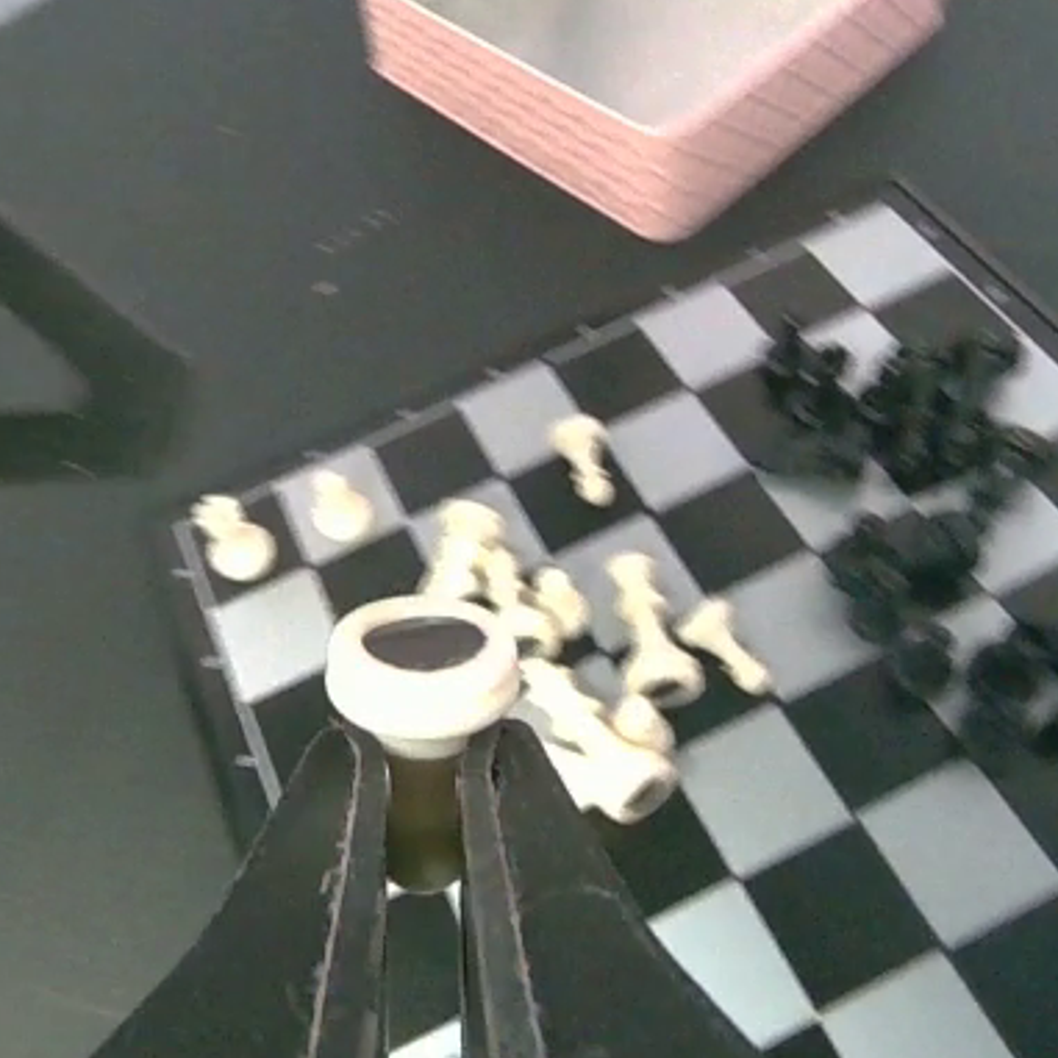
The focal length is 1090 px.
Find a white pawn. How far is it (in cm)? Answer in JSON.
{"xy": [576, 437], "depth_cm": 31.7}
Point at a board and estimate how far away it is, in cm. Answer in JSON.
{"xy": [884, 903], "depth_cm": 24.5}
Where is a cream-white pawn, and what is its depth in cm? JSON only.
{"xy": [242, 548], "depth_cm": 31.8}
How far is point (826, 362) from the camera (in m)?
0.314
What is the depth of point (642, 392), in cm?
33.7
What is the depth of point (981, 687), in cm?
26.2
